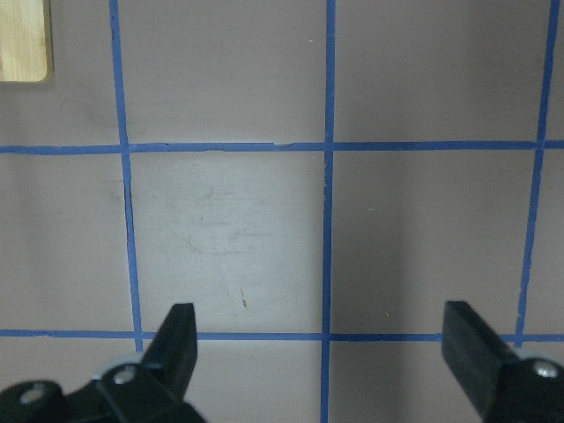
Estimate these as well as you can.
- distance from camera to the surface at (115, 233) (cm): 50
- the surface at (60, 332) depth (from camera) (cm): 53
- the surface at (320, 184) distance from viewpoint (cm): 48
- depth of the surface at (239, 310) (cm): 51
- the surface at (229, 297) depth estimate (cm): 51
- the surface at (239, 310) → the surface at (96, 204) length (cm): 21
